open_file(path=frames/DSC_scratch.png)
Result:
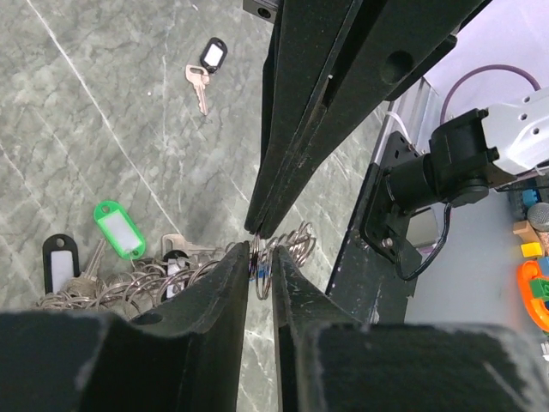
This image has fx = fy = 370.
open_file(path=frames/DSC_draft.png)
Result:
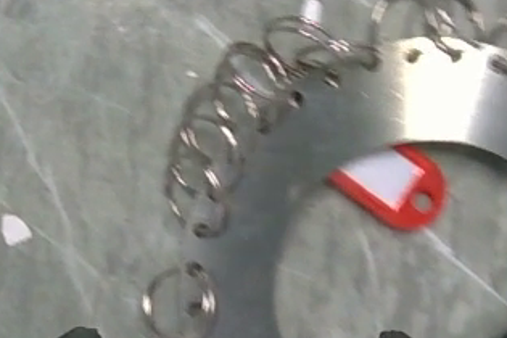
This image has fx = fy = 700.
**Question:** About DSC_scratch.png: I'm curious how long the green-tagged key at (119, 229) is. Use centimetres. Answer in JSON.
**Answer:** {"result_cm": 5.0}

